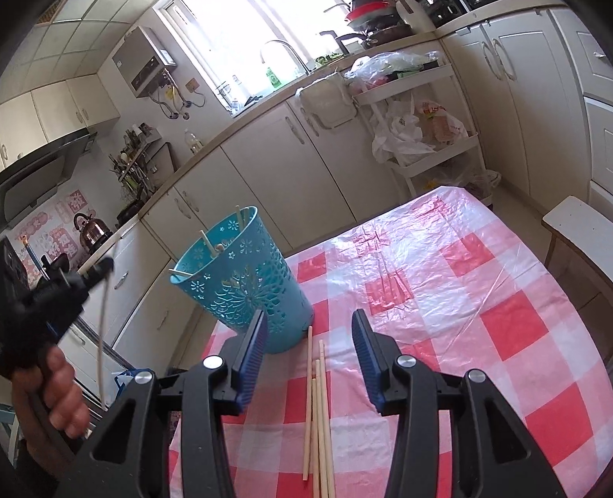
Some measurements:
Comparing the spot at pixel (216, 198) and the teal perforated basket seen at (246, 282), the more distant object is the spot at pixel (216, 198).
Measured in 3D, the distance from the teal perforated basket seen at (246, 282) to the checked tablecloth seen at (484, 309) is 23.8 cm.
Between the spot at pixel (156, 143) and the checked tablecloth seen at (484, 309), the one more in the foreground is the checked tablecloth seen at (484, 309).
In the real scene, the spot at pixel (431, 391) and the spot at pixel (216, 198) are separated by 124.3 cm, point to point.
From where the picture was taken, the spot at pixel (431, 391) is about 5.8 cm away.
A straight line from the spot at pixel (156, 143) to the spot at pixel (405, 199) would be 175.6 cm long.
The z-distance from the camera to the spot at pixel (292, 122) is 91.9 cm.
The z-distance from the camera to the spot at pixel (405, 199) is 94.2 cm.
